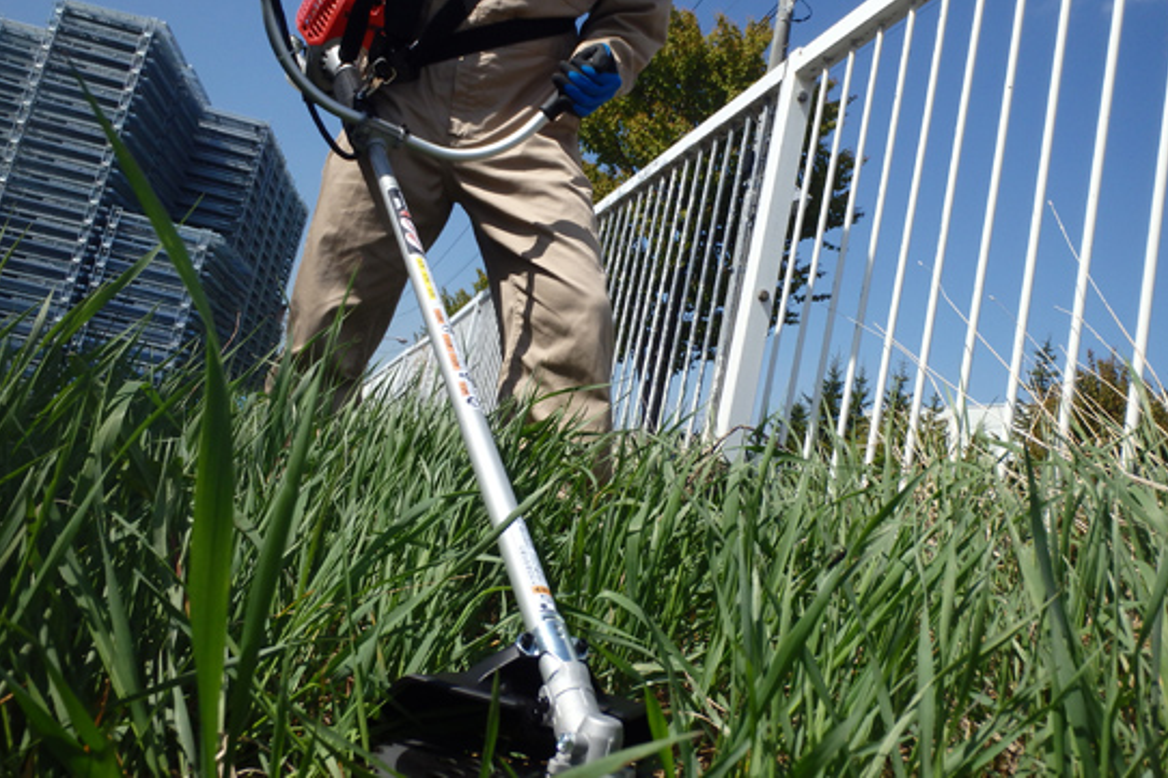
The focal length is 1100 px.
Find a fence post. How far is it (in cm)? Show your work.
Location: (761, 253)
Edge pixels: (727, 442), (791, 59)
Size in the image = sqrt((791 - 727)^2 + (442 - 59)^2) = 388 px
Actual size: about 90.0 cm
Distance from the camera = focal length * actual size / size in the image = 1100 * 90.0 / 388 = 255.2 cm
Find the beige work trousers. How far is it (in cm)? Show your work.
Location: (509, 244)
Edge pixels: (324, 184), (613, 330)
Size in the image = sqrt((613 - 324)^2 + (330 - 184)^2) = 324 px
Actual size: about 64.0 cm
Distance from the camera = focal length * actual size / size in the image = 1100 * 64.0 / 324 = 217.3 cm
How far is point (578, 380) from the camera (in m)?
2.080
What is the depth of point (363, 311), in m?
2.203
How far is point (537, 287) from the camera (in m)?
2.124
